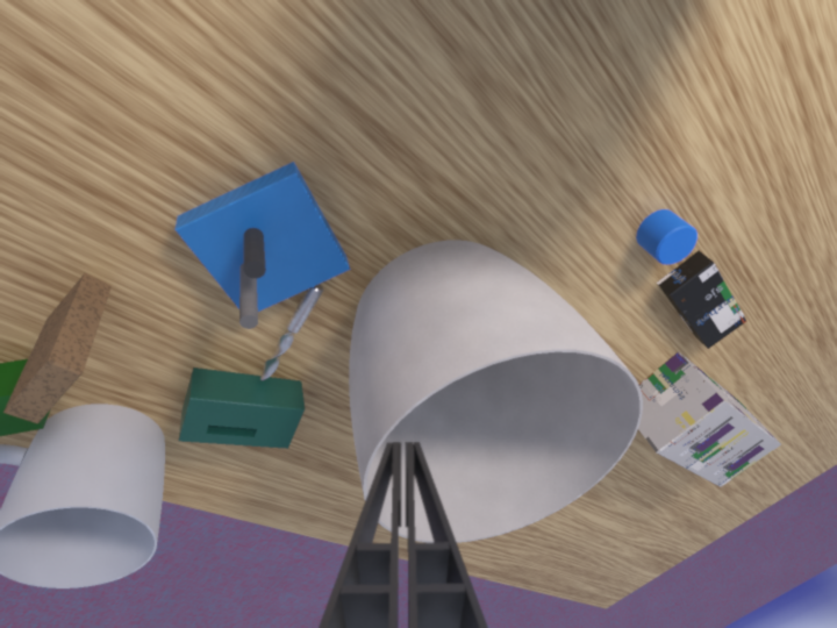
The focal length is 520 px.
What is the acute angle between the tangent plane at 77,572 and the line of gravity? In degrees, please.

0

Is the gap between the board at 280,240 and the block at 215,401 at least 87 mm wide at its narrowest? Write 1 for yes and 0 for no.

0

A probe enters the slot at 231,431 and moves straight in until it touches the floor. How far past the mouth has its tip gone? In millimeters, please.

6

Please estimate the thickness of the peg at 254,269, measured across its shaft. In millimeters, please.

9

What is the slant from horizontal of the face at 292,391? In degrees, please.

90

